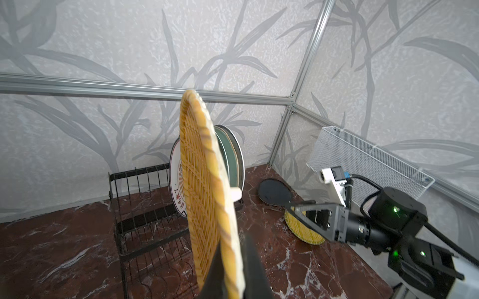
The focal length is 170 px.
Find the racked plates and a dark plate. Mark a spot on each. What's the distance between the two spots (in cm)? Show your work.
Racked plates: pixel (233, 160), depth ~ 36.1 cm
Dark plate: pixel (274, 193), depth ~ 83.9 cm
Difference in the image plane ~ 26.6 cm
Depth difference = 83.9 - 36.1 = 47.8 cm
Straight-line distance = sqrt(difference in the image plane**2 + depth difference**2) = sqrt(26.6**2 + 47.8**2) = 54.7 cm
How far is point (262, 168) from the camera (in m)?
1.001
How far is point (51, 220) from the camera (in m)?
0.522
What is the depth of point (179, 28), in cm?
51.1
